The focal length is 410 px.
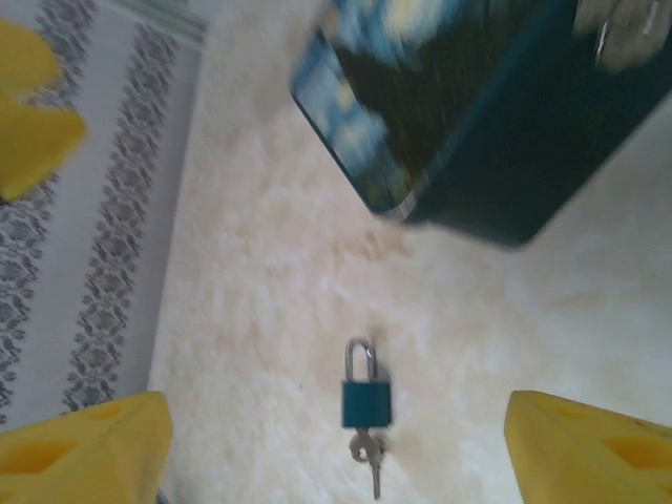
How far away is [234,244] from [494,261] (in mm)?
313

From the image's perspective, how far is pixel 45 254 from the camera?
61.6cm

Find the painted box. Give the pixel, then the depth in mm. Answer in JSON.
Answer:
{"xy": [452, 117], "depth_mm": 119}

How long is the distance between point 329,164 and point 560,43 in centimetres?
21.6

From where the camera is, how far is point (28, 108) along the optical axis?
233 mm

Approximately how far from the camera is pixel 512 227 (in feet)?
0.526

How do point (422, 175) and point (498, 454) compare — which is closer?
point (422, 175)

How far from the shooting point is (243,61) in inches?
20.75

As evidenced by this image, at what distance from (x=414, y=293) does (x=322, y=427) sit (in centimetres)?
11.3

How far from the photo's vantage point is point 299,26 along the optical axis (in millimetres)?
401

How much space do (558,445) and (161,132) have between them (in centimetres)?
78.1

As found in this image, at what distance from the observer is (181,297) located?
57.0 centimetres

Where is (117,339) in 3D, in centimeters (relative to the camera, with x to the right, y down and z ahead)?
(-35.4, 13.4, 66.2)

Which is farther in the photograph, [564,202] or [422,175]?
[564,202]

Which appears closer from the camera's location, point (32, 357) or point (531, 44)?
point (531, 44)

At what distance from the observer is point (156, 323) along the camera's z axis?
27.55 inches

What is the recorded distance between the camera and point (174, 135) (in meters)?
0.739

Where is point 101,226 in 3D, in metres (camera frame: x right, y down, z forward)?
(-0.379, -0.049, 0.661)
